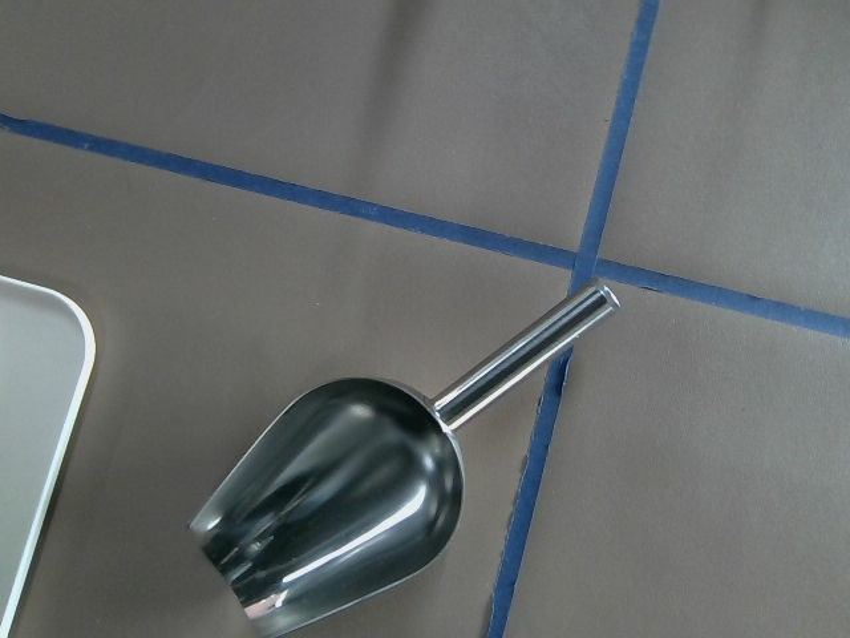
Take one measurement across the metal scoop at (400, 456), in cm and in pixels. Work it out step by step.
Real size ≈ 20.5 cm
Edges: (223, 575), (573, 341)
Size in the image = √((573 − 223)² + (575 − 341)²) = 421 px
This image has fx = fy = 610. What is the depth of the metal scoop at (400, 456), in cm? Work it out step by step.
Distance = focal length × real size ÷ size in the image = 610 × 20.5 ÷ 421 = 29.7 cm
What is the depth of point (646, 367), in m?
0.320
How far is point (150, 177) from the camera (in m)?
0.345
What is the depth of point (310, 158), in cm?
34.1
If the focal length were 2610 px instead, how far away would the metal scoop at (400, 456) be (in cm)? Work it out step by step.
Distance = focal length × real size ÷ size in the image = 2610 × 20.5 ÷ 421 = 127.1 cm
